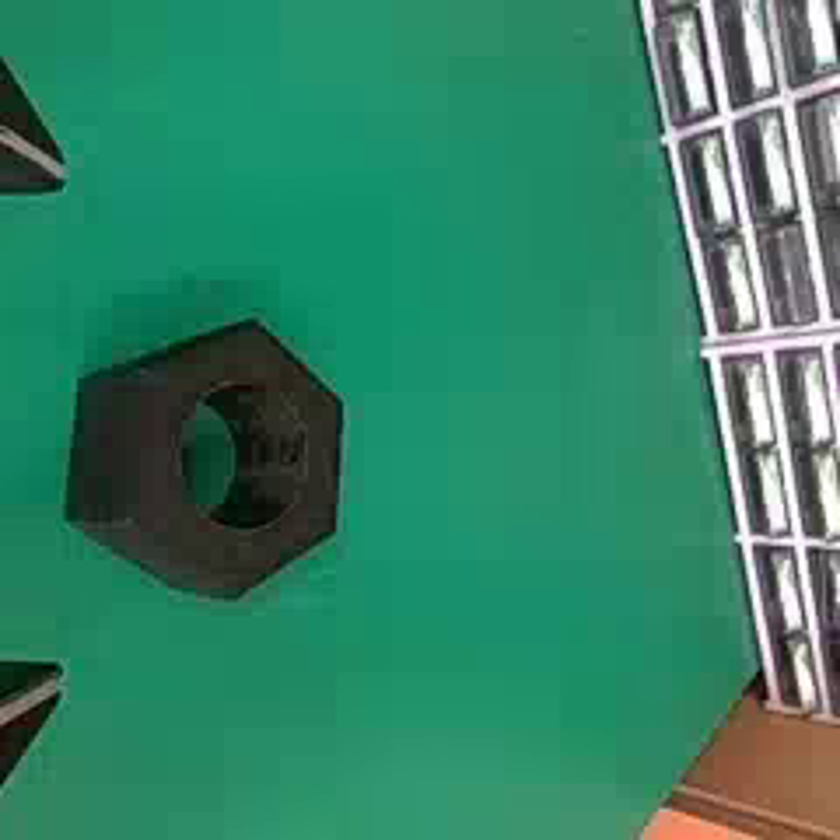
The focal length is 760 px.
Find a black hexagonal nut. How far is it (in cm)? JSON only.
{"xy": [211, 551], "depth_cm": 25.1}
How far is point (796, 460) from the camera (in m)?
0.58
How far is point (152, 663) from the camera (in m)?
0.28
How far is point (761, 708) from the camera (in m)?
0.66
